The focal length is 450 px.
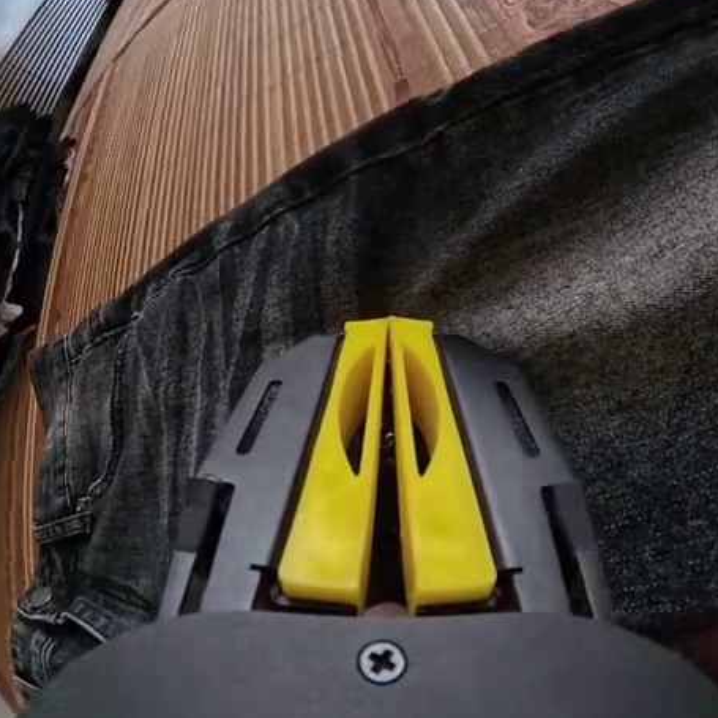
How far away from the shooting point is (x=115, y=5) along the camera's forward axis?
124.1 centimetres

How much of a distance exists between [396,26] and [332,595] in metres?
0.30

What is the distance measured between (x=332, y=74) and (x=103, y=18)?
1705 millimetres

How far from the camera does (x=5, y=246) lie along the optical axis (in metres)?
0.47

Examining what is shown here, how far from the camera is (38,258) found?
0.54 metres

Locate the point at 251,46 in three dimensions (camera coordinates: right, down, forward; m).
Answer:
(-0.099, -0.277, 0.332)

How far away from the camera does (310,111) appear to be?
0.26 metres

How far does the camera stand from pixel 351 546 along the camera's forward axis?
0.232 feet

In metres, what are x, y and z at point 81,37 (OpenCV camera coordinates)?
(-0.984, -1.087, 1.112)

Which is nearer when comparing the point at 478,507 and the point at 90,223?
the point at 478,507

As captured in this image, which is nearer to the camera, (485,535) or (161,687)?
(161,687)

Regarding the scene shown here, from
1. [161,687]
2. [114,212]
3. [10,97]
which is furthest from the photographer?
[10,97]

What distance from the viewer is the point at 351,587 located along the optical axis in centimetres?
6.5

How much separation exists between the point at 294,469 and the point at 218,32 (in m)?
0.50

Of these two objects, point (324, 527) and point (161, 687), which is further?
point (324, 527)

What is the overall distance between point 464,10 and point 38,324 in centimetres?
63.7

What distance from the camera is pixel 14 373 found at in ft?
2.00

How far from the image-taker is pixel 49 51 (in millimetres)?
1015

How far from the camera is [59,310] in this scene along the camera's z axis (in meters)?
0.47

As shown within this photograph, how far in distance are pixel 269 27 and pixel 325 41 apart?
10.5 centimetres

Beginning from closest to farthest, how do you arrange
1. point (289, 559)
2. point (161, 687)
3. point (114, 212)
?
1. point (161, 687)
2. point (289, 559)
3. point (114, 212)

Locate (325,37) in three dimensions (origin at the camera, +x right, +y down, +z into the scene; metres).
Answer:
(-0.026, -0.232, 0.271)
